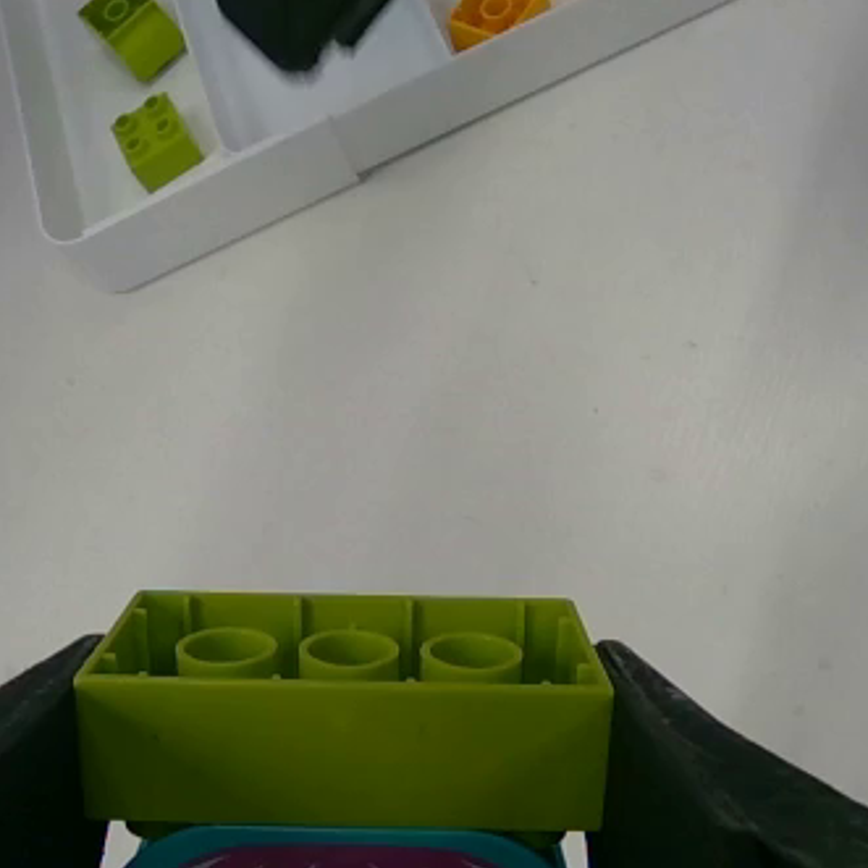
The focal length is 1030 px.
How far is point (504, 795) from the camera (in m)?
0.121
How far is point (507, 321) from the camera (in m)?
0.408
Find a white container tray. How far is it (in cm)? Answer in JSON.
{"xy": [287, 140], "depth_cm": 41.7}
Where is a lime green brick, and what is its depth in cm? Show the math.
Position in the image: (153, 137)
Edge pixels: (127, 158), (183, 125)
Apparent span = sqrt((183 - 127)^2 + (158 - 125)^2) = 65 px
Real span: about 3.0 cm
Distance from the camera = focal length * real span / apparent span = 1030 * 3.0 / 65 = 47.5 cm
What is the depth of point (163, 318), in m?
0.460
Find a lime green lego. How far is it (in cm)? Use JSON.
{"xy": [234, 709], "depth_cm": 11.8}
